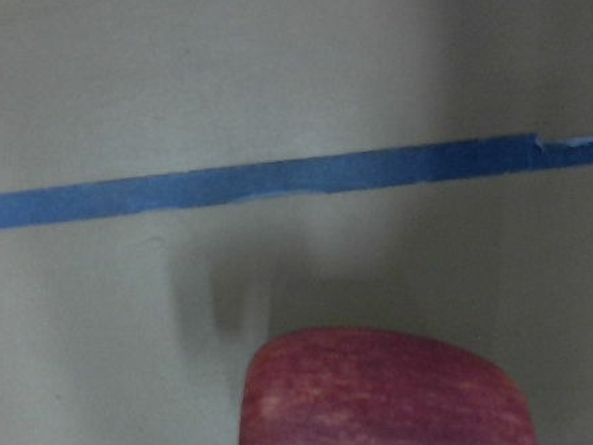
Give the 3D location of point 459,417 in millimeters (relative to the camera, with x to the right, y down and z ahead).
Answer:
(34, 40, 126)

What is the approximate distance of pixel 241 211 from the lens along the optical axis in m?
0.174

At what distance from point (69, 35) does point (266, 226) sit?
2.84 inches

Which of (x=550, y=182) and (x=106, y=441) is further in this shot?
(x=106, y=441)

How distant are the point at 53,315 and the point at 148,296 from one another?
0.030 metres

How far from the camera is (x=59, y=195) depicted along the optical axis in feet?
0.583

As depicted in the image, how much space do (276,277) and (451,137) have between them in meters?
0.062

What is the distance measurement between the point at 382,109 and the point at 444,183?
0.085 feet

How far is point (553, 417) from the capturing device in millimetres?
180

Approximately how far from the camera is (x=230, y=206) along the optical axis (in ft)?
0.572

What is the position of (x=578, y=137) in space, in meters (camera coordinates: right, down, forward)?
(0.074, -0.022, 0.163)

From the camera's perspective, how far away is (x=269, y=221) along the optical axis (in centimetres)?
17.4

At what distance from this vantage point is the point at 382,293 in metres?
0.176

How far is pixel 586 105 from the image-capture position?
6.34 inches

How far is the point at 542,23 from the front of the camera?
0.158 m

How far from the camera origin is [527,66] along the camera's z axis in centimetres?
16.0

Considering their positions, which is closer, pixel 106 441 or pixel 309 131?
pixel 309 131

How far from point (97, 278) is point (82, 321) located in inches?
0.57

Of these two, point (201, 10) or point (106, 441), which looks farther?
point (106, 441)

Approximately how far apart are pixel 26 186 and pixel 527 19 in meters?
0.142

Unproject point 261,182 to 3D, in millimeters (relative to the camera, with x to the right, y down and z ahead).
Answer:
(-10, -11, 172)
